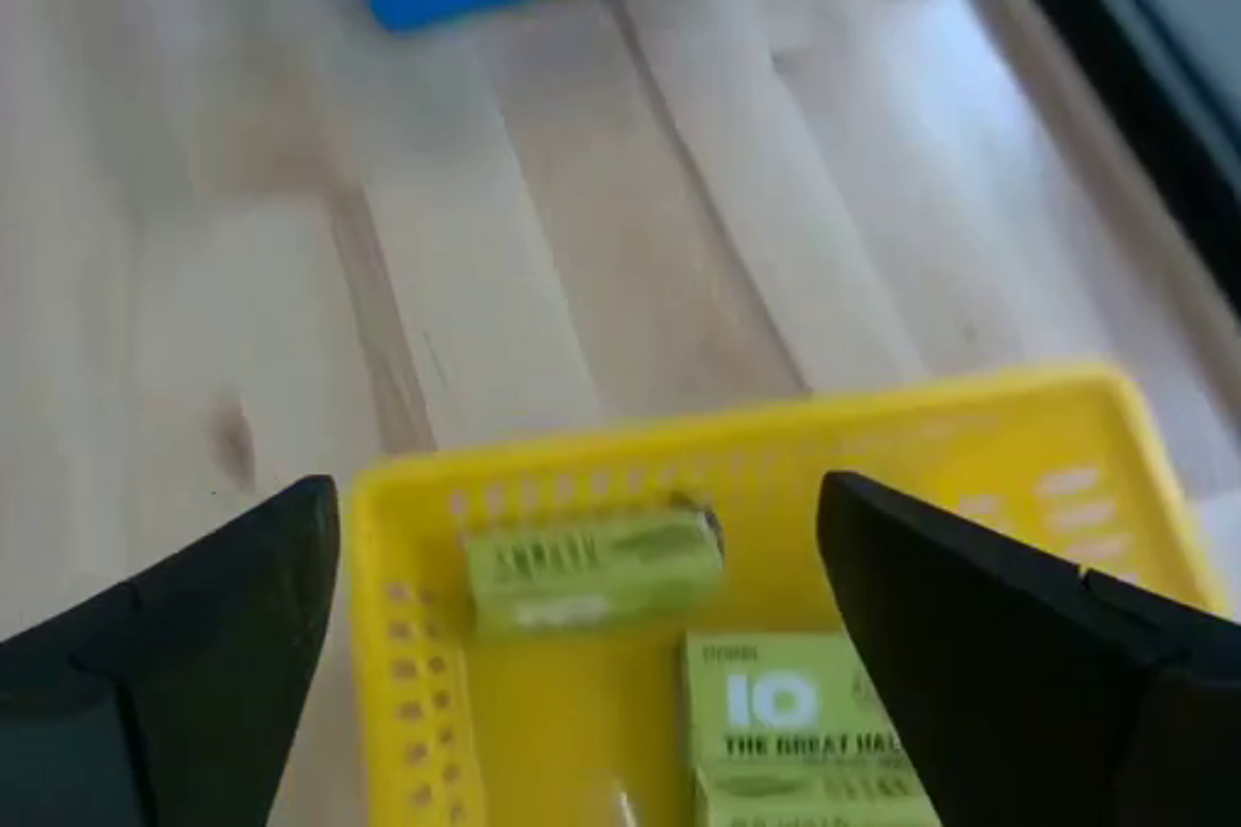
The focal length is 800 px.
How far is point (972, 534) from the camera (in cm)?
8.4
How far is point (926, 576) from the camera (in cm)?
8.3
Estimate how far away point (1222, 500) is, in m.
0.207
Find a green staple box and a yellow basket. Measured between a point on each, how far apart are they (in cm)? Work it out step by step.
Green staple box: at (591, 571), depth ≈ 16.3 cm
Yellow basket: at (520, 727), depth ≈ 17.7 cm
Gap across the image ≈ 4.1 cm
Depth gap = 17.7 - 16.3 = 1.4 cm
Straight-line distance = √(gap across the image² + depth gap²) = √(4.1² + 1.4²) = 4.3 cm
